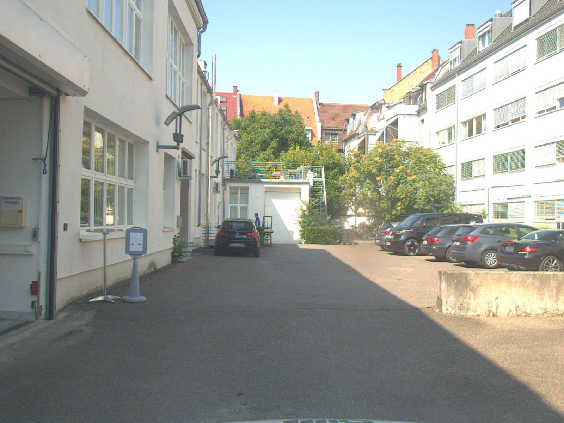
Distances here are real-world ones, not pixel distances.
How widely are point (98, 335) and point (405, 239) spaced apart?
2011 cm

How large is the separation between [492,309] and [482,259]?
10.4 meters

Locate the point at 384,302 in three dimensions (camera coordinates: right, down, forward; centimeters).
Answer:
(181, 154, 1006)

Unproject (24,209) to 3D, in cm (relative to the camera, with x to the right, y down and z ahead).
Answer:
(-367, -2, 824)

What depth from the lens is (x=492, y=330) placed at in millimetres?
7728

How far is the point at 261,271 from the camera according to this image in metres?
16.2

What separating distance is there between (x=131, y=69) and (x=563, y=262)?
12182 millimetres

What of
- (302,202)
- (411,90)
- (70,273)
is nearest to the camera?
(70,273)

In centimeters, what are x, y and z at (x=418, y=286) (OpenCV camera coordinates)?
(323, 169, 1340)

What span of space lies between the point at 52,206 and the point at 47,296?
124cm

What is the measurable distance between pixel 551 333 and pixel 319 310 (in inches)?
130

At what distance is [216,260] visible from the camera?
1976 centimetres

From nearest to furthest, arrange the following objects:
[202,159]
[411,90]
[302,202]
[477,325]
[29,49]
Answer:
[29,49], [477,325], [202,159], [302,202], [411,90]

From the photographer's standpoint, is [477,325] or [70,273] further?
[70,273]

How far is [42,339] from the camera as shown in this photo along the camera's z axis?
7.03 m

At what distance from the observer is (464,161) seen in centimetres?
4308

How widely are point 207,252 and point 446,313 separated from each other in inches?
625

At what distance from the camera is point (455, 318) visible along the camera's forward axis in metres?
8.56

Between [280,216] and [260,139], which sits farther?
[260,139]

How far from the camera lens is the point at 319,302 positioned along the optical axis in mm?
9802

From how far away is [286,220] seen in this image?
127ft

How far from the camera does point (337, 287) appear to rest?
12.5 m

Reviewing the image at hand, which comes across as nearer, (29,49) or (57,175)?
(29,49)
